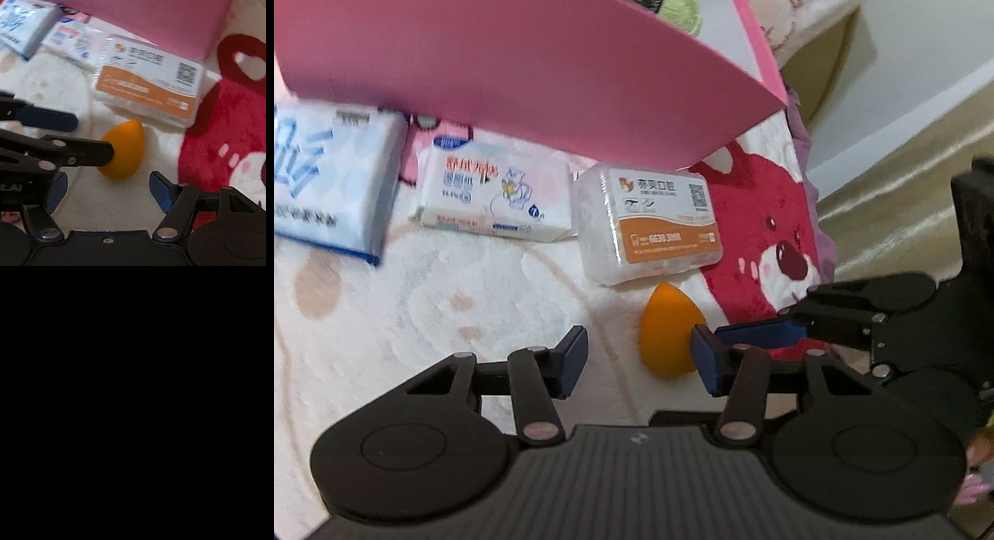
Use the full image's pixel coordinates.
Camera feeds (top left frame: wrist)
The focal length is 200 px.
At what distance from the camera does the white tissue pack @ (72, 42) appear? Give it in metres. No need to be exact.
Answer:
It's 0.19 m away.
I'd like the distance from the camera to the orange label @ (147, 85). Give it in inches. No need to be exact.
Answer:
6 in or so.
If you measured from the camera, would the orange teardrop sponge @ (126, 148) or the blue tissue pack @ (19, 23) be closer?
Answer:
That's the orange teardrop sponge.
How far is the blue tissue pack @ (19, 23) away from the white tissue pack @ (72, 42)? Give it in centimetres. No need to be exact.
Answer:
About 10 cm apart.
